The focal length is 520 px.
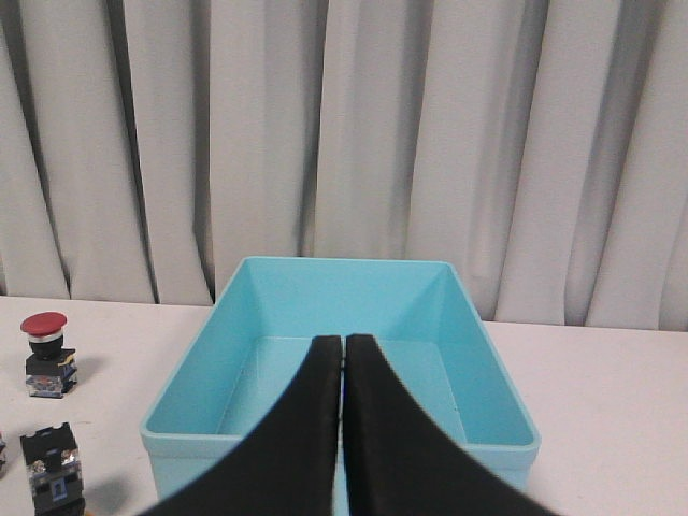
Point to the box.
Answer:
(290,363)

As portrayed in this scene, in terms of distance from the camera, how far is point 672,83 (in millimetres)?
529

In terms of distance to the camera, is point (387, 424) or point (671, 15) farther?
point (671, 15)

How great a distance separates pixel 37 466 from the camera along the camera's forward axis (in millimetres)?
325

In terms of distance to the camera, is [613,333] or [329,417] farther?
[613,333]

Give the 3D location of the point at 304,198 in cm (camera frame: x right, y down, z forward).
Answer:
(-5.3, -5.9, 63.8)

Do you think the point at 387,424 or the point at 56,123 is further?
the point at 56,123

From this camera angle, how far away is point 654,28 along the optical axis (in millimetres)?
534

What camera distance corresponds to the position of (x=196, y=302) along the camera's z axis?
70.3 cm

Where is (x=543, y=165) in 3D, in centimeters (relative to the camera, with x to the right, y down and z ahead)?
(21.3, -8.9, 57.9)

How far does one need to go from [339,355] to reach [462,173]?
512 millimetres

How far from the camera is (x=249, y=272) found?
1.932 feet

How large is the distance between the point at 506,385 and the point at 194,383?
23.0 cm

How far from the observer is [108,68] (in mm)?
571

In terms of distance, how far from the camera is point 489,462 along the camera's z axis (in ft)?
1.003

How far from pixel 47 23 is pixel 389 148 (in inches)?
14.83

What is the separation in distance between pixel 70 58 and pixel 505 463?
1.829 ft

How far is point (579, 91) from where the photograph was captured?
544 mm
